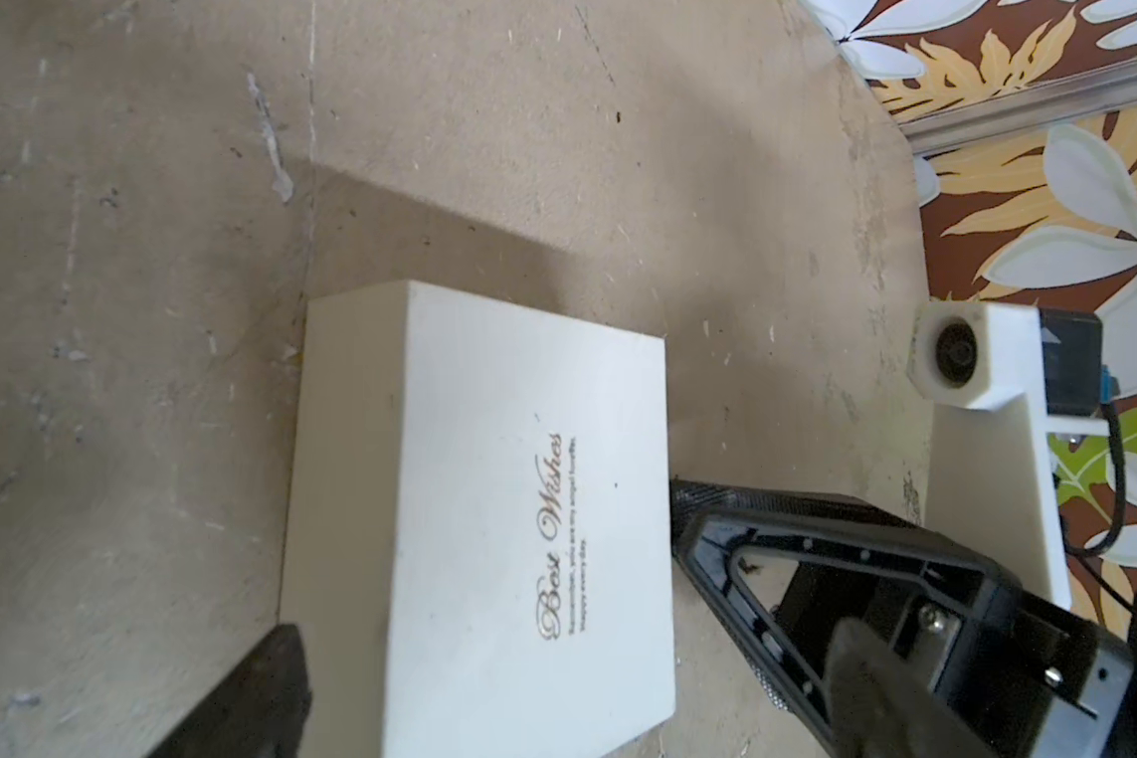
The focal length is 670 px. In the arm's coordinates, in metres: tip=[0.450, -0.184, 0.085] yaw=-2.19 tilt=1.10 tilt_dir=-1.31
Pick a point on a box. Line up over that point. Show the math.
Box: pixel (487, 527)
Going straight down, the gripper lands at: (420, 634)
Error right in the picture ≈ 0.014 m
Error up in the picture ≈ 0.016 m
Picture right, in the arm's axes = (cos(yaw), sin(yaw)) = (cos(-2.19), sin(-2.19)) = (-0.580, -0.814)
Picture up, in the arm's axes = (-sin(yaw), cos(yaw)) = (0.814, -0.580)
Move = error right · picture right + error up · picture up = 0.014 · (-0.580, -0.814) + 0.016 · (0.814, -0.580) = (0.005, -0.021) m
New position = tip + move = (0.450, -0.184) + (0.005, -0.021) = (0.455, -0.205) m
Length of the move = √(0.005² + (-0.021)²) = 0.022 m
Lined up to begin with (within 0.02 m)? 0.022 ≥ 0.02, so no
